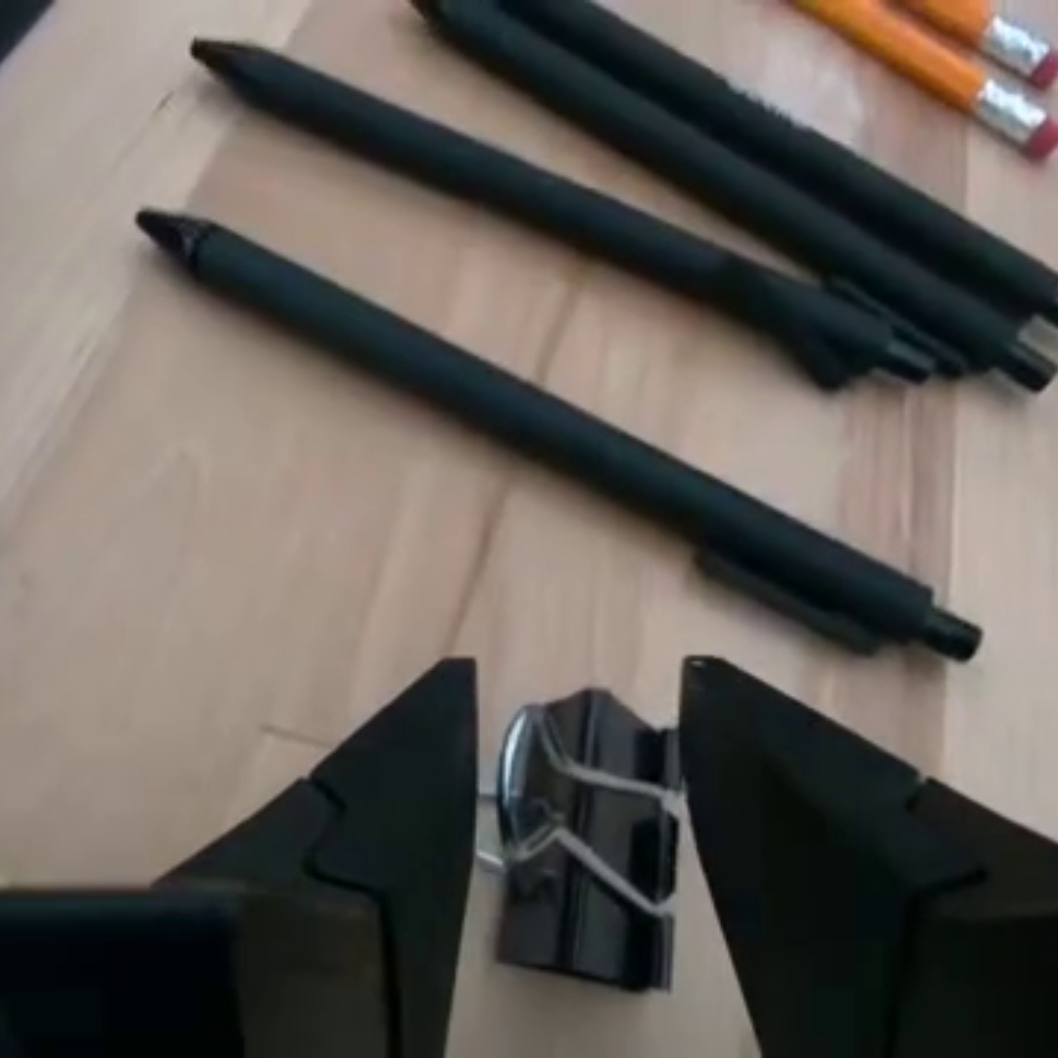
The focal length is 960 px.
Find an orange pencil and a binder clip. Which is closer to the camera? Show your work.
Orange pencil: at (1024, 130), depth ~ 19.8 cm
Binder clip: at (586, 797), depth ~ 11.9 cm
Depths: 11.9 < 19.8
Answer: binder clip
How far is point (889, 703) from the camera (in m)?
0.139
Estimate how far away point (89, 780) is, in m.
0.118
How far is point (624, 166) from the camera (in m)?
0.181
